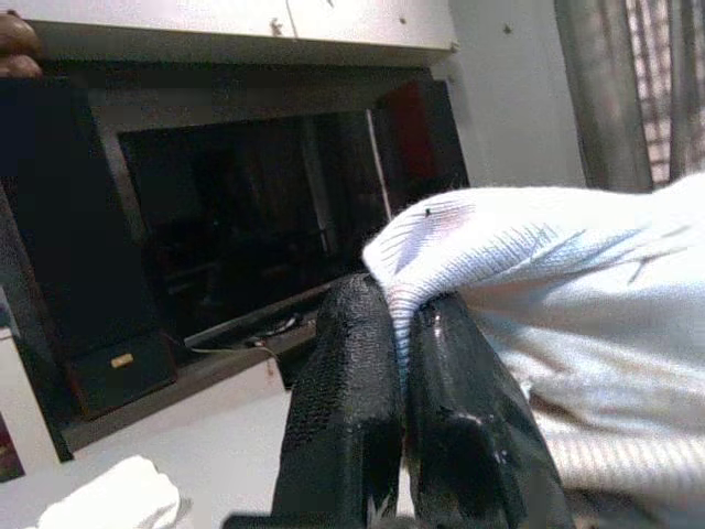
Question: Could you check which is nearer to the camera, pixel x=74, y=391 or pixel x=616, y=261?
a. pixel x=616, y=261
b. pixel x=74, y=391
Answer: a

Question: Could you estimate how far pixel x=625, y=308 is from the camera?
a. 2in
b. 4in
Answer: b

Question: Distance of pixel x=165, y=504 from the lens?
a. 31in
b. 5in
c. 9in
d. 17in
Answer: d

